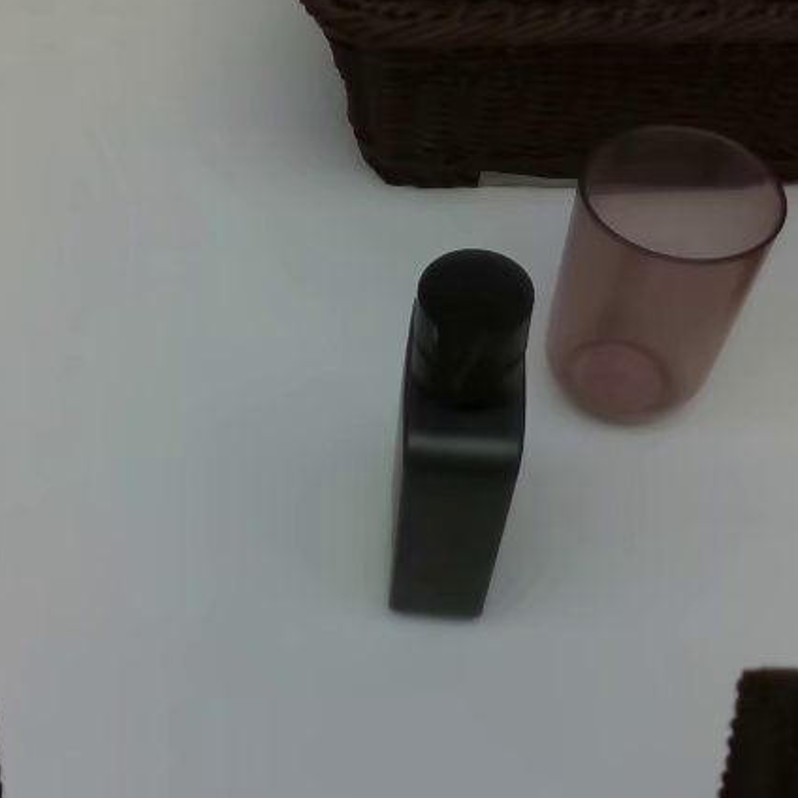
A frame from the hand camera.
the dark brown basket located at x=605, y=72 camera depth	0.445 metres
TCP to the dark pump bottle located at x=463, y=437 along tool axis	0.185 metres
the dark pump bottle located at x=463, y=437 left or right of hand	Right
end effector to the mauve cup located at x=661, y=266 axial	0.250 metres
